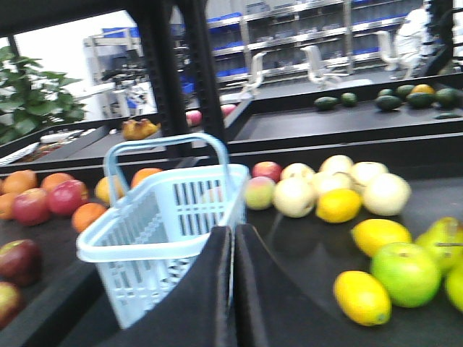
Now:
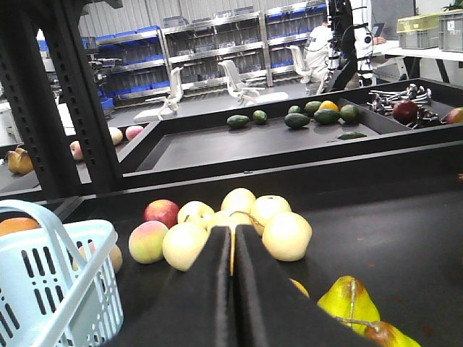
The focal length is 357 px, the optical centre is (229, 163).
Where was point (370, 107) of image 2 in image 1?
out of view
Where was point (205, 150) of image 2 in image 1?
[295, 126]
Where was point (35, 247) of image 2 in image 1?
[183, 182]
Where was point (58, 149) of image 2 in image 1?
[179, 116]
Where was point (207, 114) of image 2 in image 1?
[296, 95]
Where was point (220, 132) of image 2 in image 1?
[307, 113]
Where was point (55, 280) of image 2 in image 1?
[196, 208]
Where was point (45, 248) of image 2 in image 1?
[192, 183]
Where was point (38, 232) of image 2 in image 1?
[185, 171]
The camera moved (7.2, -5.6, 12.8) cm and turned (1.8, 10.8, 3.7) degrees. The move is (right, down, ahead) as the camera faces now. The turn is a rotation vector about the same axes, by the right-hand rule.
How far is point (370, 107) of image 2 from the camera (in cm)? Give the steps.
Same point in image 1: out of view, so can't triangulate
Estimated depth: about 147.4 cm
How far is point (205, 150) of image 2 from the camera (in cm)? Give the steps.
Same point in image 1: (295, 126)
Lens distortion: small
Without the rotation = (295, 126) rotated by (-1.8, -10.8, -3.7) degrees = (225, 136)
Shift in x = 225 - 205 = 20 px
Pixels from centre = 225 - 229 = -4 px
Depth = (focal length * move right - pixels from centre * move ahead) / shift = (357 * 7.2 - (-4) * 12.8) / 20 = (2570.4 - (-51.2)) / 20 = 2621.6 / 20 = 131.1 cm
